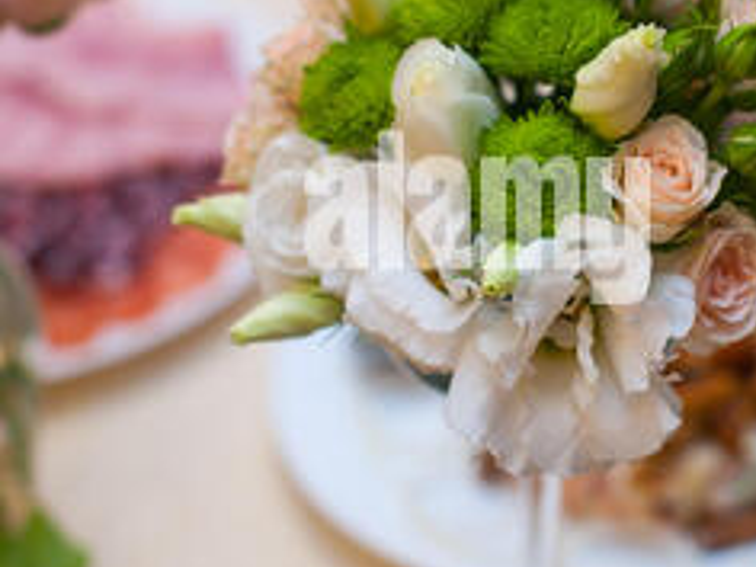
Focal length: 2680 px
What's the range from the camera to the green chrysanthemum near [552, 33]? I need it in millimeters.
Roughly 768 millimeters.

How far away does the wedding bouquet near [536, 129] sit from the point where this was shot? I need it in millimeters.
It's about 756 millimeters away.

How distant is the wedding bouquet near [536, 129] from the green chrysanthemum near [552, 33]? I need it in millimeters.
approx 31 millimeters

